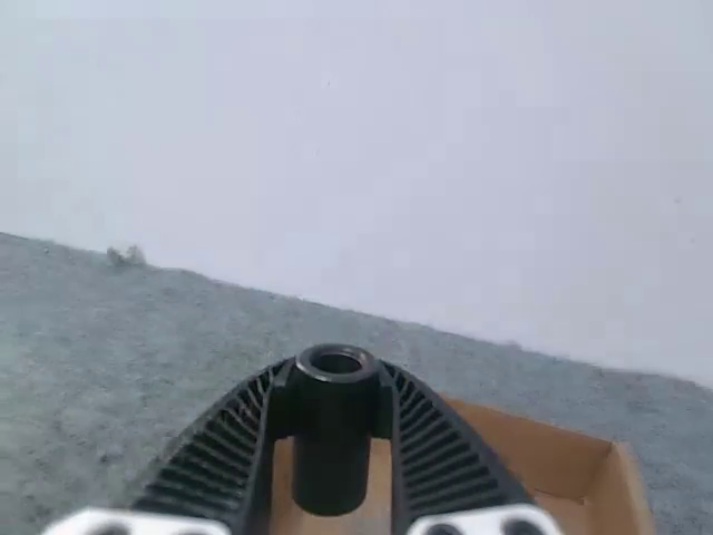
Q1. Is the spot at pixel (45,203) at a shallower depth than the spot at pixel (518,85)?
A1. no

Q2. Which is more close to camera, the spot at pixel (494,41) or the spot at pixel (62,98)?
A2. spot at pixel (494,41)

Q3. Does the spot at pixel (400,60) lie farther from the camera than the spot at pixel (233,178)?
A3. no

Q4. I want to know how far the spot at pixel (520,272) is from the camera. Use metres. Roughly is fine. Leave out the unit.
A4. 0.45

